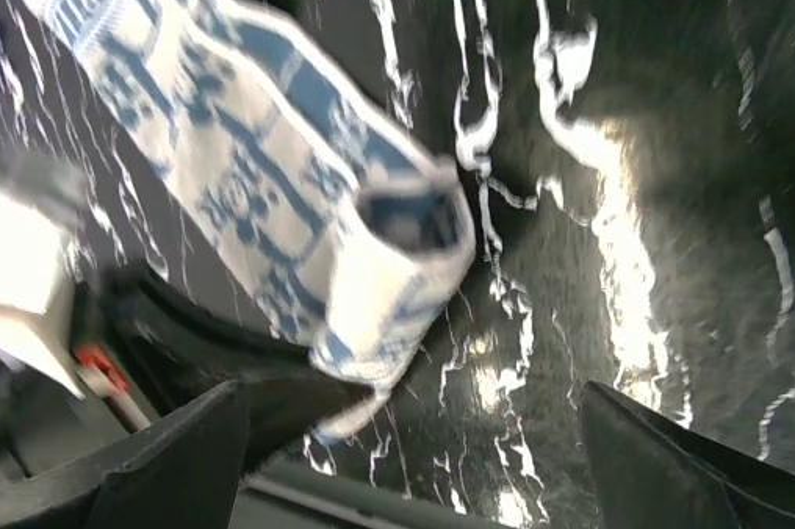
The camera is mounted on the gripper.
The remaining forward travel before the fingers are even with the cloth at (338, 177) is 15.1 cm.
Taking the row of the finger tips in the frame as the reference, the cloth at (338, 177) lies above it.
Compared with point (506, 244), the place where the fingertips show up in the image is lower.
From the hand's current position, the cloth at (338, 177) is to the left.
